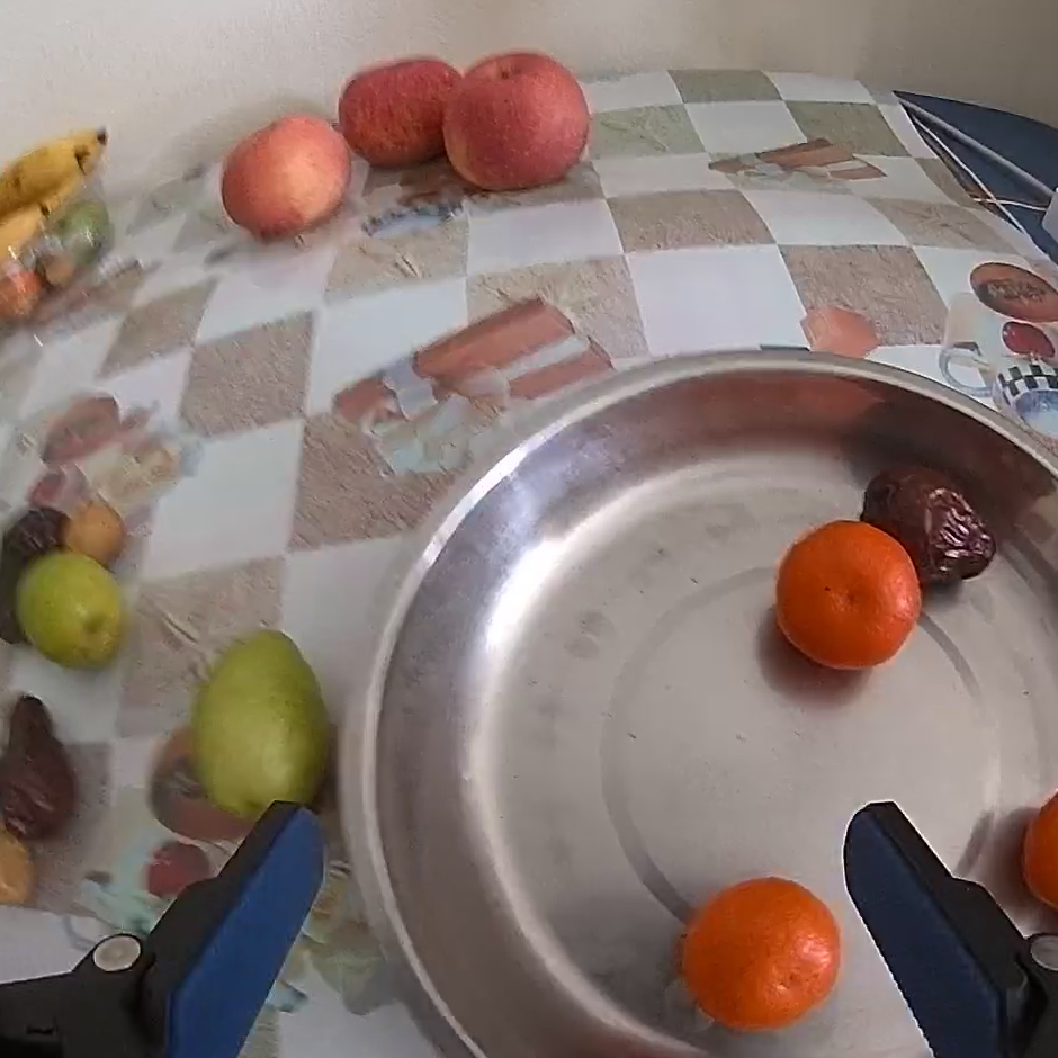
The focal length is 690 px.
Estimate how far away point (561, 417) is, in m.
0.193
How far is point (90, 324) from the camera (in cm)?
30.2
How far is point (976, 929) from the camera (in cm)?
7.1
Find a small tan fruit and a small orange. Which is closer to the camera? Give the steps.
Small tan fruit: at (97, 529), depth ≈ 21.3 cm
Small orange: at (848, 584), depth ≈ 16.5 cm
Compare the depths: 16.5 < 21.3
Closer to the camera: small orange
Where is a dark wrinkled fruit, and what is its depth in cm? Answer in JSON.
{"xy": [948, 544], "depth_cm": 17.4}
